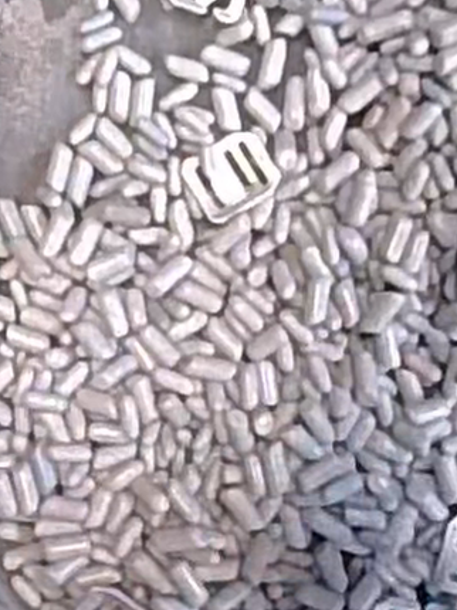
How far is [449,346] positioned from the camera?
0.440 m

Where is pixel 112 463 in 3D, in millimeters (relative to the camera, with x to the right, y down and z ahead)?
(-47, 65, 415)

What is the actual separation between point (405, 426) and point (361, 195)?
97 millimetres

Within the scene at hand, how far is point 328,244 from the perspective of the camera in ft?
1.371

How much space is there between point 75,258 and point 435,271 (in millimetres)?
146

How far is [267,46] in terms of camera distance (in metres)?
0.424

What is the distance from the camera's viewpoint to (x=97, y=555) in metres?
0.410

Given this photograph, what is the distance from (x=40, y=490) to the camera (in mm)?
408

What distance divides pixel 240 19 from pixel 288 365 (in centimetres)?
14.2

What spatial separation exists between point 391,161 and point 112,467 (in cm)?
16.7

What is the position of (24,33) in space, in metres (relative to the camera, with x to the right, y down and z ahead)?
(-0.085, -0.113, 0.417)

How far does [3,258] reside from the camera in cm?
41.3

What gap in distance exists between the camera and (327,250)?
0.418 m

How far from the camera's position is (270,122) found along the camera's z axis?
0.423 metres

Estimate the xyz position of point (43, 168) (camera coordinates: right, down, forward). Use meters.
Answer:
(-0.077, -0.057, 0.416)

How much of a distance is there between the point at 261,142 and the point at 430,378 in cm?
12.1

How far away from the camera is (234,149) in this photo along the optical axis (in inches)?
16.61

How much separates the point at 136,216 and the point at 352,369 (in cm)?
10.9
